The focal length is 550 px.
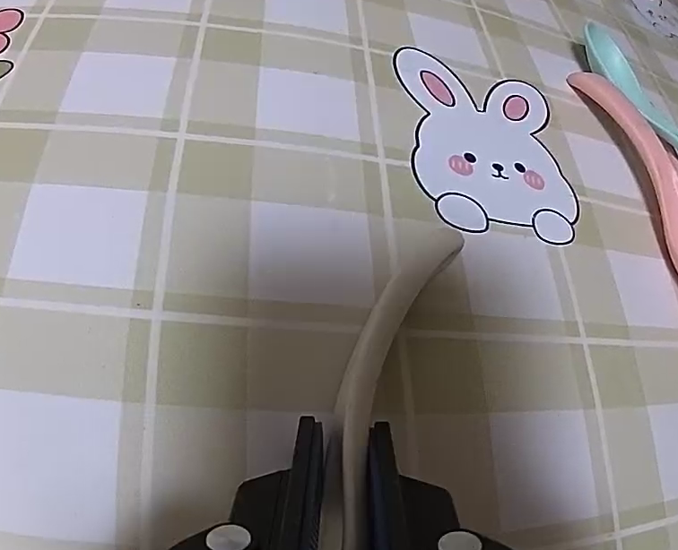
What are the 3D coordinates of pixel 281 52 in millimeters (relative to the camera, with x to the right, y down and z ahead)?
(-22, -84, 196)

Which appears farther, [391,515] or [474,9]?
[474,9]

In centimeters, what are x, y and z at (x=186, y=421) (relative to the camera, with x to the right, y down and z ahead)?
(-3.6, 3.4, 12.3)

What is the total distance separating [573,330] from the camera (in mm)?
169

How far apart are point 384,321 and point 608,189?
13.1 cm

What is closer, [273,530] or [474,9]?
[273,530]

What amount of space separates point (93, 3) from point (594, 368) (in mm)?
230

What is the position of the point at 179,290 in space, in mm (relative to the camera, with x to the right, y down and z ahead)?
(-41, 4, 139)

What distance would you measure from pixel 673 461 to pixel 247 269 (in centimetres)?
15.3

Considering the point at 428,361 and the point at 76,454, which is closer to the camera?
the point at 76,454

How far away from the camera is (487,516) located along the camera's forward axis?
0.131 metres

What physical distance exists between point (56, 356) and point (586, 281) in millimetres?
168

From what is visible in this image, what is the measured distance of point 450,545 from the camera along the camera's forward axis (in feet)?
0.233

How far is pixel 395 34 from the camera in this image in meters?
0.223

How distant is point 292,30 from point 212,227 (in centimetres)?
10.3

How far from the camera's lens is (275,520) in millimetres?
81

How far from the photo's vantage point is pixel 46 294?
5.03 inches

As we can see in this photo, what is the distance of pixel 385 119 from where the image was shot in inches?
7.56

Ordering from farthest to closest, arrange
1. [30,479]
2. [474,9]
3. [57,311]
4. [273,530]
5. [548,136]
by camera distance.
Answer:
[474,9] > [548,136] > [57,311] > [30,479] > [273,530]

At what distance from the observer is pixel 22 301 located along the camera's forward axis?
12.5 centimetres

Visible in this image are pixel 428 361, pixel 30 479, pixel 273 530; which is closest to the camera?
pixel 273 530

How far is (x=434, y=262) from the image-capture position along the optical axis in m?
0.166

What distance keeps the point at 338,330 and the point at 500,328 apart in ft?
0.167
